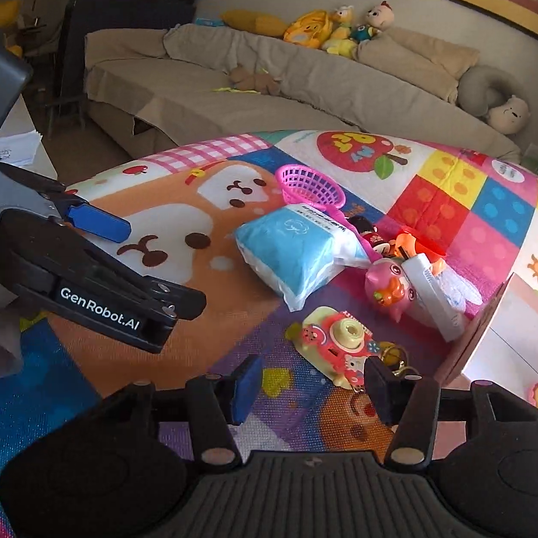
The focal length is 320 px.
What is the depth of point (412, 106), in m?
1.064
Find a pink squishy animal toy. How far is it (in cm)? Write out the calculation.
Pixel: (389, 288)
Edges: (367, 270), (411, 302)
Size in pixels = √((411 − 367)² + (302 − 270)²) = 54 px
Actual size ≈ 4.5 cm
Distance from the camera = focal length × actual size ÷ size in pixels = 320 × 4.5 ÷ 54 = 26.7 cm
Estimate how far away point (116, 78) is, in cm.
111.4
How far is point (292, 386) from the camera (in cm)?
19.2
